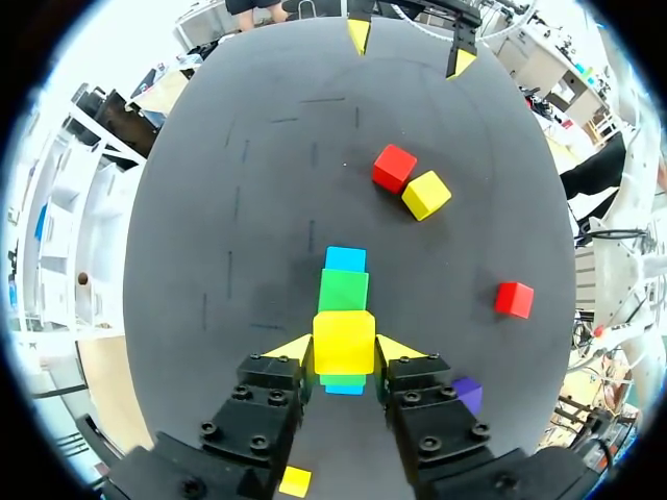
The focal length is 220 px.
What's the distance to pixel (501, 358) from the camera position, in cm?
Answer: 17.8 cm
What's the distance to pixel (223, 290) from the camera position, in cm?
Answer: 19.7 cm
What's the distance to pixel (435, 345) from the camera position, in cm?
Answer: 18.4 cm
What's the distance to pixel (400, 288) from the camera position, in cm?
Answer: 19.4 cm
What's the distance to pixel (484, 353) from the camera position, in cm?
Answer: 18.0 cm
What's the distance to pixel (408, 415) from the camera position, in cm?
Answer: 5.6 cm
